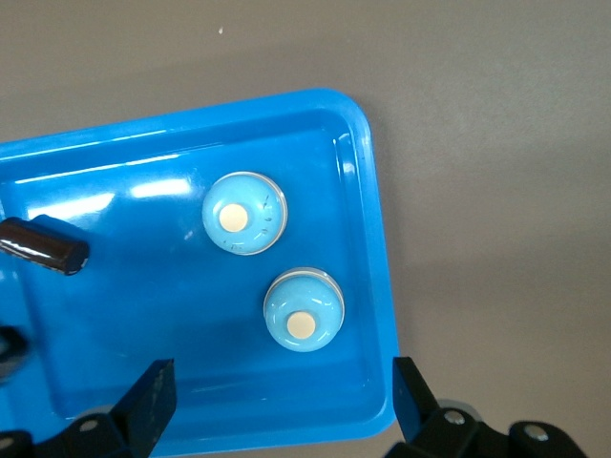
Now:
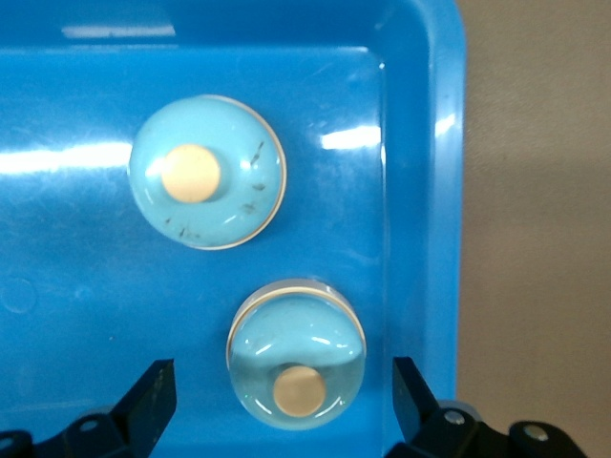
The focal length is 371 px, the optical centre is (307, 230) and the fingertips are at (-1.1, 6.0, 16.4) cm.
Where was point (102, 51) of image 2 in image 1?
[181, 154]
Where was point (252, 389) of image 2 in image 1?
[276, 326]
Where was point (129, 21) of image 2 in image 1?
[196, 141]
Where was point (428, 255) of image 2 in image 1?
[366, 244]
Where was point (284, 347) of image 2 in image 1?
[292, 303]
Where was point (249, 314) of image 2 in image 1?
[274, 288]
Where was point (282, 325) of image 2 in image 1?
[290, 292]
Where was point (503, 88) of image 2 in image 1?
[411, 140]
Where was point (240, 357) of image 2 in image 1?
[270, 311]
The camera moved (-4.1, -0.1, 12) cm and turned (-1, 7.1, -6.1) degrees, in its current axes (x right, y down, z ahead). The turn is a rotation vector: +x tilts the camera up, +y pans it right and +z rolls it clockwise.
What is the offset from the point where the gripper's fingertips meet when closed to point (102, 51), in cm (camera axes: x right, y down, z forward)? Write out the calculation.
Match in image 1: (181, 154)
Lens distortion: small
Corrected for the turn = (181, 154) rotated by (1, -7.1, 6.1) degrees = (136, 127)
Disparity in y = 127 - 51 = 76 px
Pixels from centre = 127 - 230 = -103 px
Depth = (focal length * move down - pixels from centre * move ahead) / disparity = (371 * (-0.1) - (-103) * 12) / 76 = (-37.1 - (-1236)) / 76 = 1198.9 / 76 = 15.8 cm
Right of the camera ~ -8.9 cm
Down from the camera ~ -7.8 cm
From the fingertips = (right, down, depth) - fingertips = (-8.9, -7.8, 15.8) - (-1.1, 6.0, 16.4) = (-7.8, -13.8, -0.6) cm
Between the fingers? no
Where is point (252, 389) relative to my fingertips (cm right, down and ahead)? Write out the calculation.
Match in image 1: (276, 326)
Lens distortion: small
Corrected for the turn = (276, 326) rotated by (1, -7.1, 6.1) degrees = (219, 315)
Disparity in y = 315 - 389 = -74 px
Pixels from centre = 315 - 230 = 85 px
Depth = (focal length * move down - pixels from centre * move ahead) / disparity = (371 * (-0.1) - 85 * 12) / (-74) = (-37.1 - 1020) / (-74) = -1057.1 / (-74) = 14.3 cm
Right of the camera = (x - centre x) * depth / focal length = (252 - 307) * 14.3 / 371 = -2.1 cm
Down from the camera = (y - centre y) * depth / focal length = (389 - 230) * 14.3 / 371 = 6.1 cm
From the fingertips = (right, down, depth) - fingertips = (-2.1, 6.1, 14.3) - (-1.1, 6.0, 16.4) = (-1.0, 0.1, -2.1) cm
Between the fingers? yes
